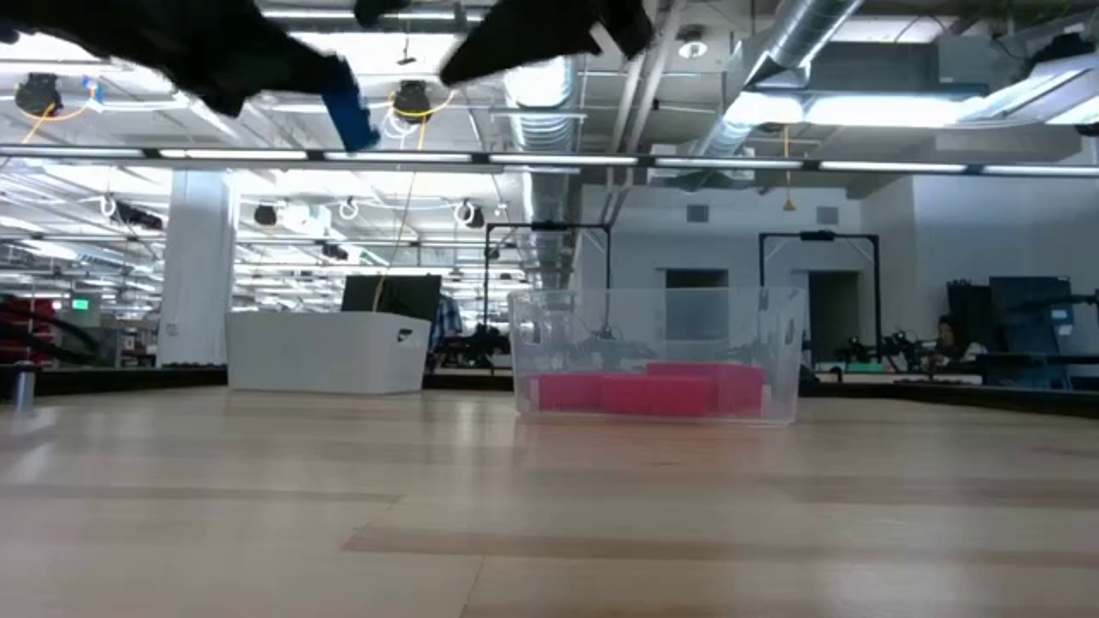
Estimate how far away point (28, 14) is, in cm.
30.6
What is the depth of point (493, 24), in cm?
27.2
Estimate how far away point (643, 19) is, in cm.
27.3
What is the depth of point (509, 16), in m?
0.270
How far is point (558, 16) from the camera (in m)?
0.262
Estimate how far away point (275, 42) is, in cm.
33.7
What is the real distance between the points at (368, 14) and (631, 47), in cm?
13.5
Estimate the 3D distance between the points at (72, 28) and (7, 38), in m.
0.104
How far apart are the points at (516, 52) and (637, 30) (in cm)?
6.3
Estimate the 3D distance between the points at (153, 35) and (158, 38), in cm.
0.4
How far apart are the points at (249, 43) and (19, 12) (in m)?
0.115
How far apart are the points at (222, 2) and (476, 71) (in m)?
0.156
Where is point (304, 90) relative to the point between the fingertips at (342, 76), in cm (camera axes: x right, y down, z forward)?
-2.7, 0.7, 0.5
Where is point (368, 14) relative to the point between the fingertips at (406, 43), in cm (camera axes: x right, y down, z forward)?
-0.6, 0.4, -3.3
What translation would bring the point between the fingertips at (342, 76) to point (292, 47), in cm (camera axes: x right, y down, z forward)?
-1.9, -0.5, -3.1
